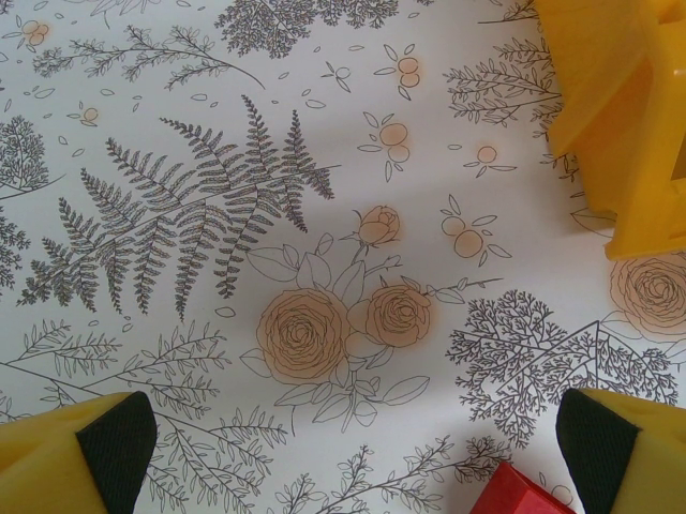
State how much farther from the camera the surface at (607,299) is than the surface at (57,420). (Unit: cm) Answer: about 9.2 centimetres
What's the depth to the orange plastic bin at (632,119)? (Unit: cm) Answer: about 12.9 centimetres
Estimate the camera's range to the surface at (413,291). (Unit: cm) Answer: about 17.7 centimetres
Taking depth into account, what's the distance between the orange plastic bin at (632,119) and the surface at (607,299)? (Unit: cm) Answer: about 7.3 centimetres
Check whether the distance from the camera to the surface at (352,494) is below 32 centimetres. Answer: yes
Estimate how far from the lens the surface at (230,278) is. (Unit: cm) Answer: about 18.7 centimetres
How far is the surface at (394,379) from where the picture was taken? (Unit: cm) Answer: about 17.1 centimetres
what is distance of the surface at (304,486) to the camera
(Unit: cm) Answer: about 16.5 centimetres
